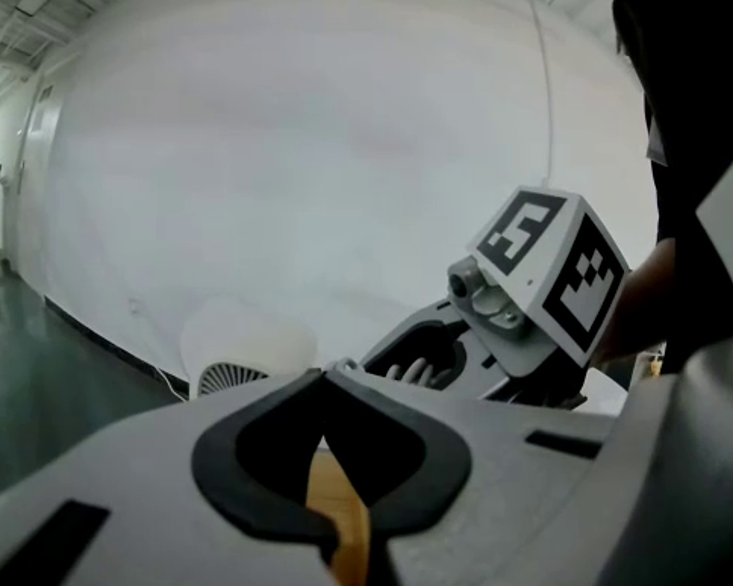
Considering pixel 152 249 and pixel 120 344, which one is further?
pixel 120 344

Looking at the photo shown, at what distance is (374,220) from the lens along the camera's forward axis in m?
0.797

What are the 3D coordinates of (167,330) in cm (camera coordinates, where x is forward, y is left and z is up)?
(86.8, 95.6, -22.2)

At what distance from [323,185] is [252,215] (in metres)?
0.298

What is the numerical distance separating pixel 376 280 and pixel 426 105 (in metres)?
0.708

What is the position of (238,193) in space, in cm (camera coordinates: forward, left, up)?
(73.5, 48.6, 38.2)

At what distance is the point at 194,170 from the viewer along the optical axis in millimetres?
692

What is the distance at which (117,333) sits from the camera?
863 millimetres

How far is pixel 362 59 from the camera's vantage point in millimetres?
641

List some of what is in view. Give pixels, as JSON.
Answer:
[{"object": "drawer", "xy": [347, 536]}]

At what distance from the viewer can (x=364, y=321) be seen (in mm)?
886

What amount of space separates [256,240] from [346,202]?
0.370 metres

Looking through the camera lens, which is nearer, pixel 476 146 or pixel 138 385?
pixel 476 146

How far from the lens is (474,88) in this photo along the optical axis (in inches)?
27.58

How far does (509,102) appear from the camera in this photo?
28.40 inches

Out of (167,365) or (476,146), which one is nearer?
(476,146)

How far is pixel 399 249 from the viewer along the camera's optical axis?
32.57 inches

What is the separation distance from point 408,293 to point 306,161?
2.032ft
